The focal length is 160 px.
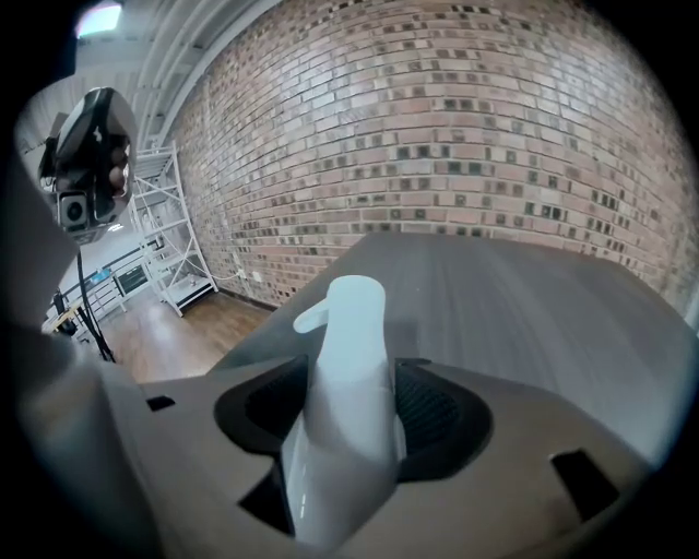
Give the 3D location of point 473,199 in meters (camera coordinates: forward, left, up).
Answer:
(0.498, -0.459, 0.286)

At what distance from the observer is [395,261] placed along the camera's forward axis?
0.36 metres

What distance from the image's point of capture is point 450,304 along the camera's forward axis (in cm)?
21.8

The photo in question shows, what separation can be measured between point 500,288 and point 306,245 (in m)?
0.89

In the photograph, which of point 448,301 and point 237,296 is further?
point 237,296

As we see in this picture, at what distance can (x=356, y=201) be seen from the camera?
0.69 metres

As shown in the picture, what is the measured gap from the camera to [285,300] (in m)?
1.28

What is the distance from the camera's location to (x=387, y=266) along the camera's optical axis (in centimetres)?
34.3

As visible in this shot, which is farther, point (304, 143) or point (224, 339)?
point (224, 339)

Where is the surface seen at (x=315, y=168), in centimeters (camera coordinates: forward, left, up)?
(68.6, 16.7, 50.4)

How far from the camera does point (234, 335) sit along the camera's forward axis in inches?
47.79

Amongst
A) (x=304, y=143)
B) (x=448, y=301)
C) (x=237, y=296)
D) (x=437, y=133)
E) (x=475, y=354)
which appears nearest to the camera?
(x=475, y=354)

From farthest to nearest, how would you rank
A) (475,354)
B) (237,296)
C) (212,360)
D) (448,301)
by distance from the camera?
(237,296)
(212,360)
(448,301)
(475,354)

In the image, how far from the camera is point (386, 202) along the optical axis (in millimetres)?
643

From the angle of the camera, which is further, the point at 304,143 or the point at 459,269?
the point at 304,143

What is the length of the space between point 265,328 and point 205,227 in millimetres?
1912

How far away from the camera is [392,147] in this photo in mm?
528

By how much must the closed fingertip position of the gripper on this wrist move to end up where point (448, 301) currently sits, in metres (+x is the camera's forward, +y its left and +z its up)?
(0.116, -0.153, 0.014)

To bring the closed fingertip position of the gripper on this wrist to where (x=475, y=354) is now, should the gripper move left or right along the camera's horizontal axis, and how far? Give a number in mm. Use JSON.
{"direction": "right", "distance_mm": 143}

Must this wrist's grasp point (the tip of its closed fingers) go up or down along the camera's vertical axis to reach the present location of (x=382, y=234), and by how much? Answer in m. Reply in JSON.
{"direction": "up", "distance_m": 0.203}

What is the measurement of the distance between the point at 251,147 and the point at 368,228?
0.87 metres

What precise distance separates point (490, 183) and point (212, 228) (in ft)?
6.79

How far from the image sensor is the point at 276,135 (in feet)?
2.17

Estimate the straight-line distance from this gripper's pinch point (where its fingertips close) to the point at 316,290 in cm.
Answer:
19.2

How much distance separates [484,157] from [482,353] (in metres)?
0.66

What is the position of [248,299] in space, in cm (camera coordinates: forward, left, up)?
(157.5, 108.5, -25.7)

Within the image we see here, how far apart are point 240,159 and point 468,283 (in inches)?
51.98
